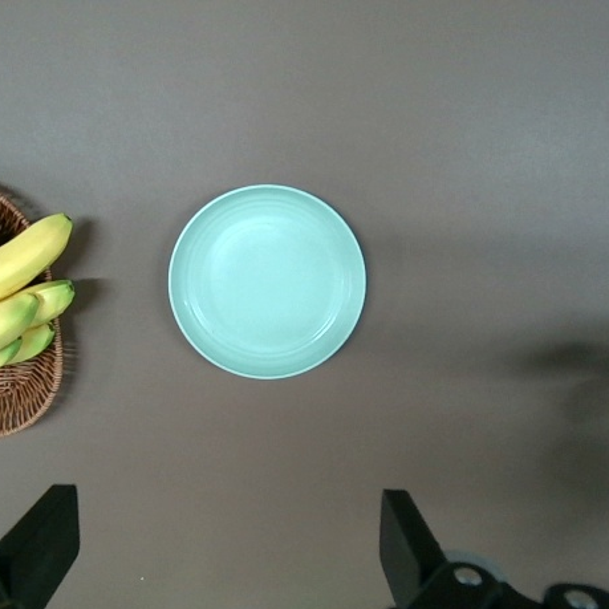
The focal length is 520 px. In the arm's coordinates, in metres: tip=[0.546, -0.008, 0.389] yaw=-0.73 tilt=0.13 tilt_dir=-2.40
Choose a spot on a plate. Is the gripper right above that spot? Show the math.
Plate: pixel (266, 277)
Going straight down, the gripper lands at: (257, 303)
Gap right in the picture ≈ 0.009 m
Gap up in the picture ≈ 0.027 m
Picture right, in the arm's axes = (cos(yaw), sin(yaw)) = (cos(-0.73), sin(-0.73)) = (0.745, -0.667)
Picture up, in the arm's axes = (-sin(yaw), cos(yaw)) = (0.667, 0.745)
Move = gap right × picture right + gap up × picture up = 0.009 × (0.745, -0.667) + 0.027 × (0.667, 0.745) = (0.025, 0.014) m
Goal = tip + move = (0.546, -0.008) + (0.025, 0.014) = (0.571, 0.006) m
Length of the move = √(0.025² + 0.014²) = 0.029 m
Lined up (within 0.02 m)? 0.029 ≥ 0.02, so no
